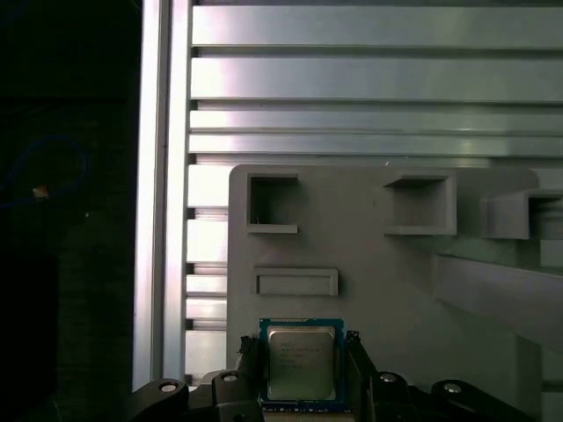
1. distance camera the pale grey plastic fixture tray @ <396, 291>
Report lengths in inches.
Approximately 9.5 inches
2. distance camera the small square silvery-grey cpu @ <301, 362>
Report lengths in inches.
Approximately 5.8 inches
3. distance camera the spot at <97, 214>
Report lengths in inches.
Approximately 43.9 inches
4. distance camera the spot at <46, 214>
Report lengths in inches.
Approximately 44.0 inches
